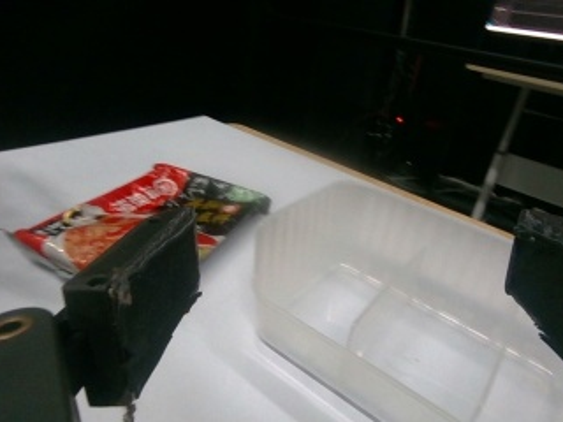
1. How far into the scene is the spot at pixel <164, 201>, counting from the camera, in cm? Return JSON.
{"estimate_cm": 43.2}
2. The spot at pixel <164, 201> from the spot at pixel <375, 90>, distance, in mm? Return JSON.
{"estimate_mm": 1477}
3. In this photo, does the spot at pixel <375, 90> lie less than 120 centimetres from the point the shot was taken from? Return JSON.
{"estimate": false}
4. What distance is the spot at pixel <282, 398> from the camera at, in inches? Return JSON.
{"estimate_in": 10.1}
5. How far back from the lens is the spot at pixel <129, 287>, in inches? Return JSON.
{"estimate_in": 2.7}
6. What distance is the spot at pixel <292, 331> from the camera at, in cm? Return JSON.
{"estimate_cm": 25.4}
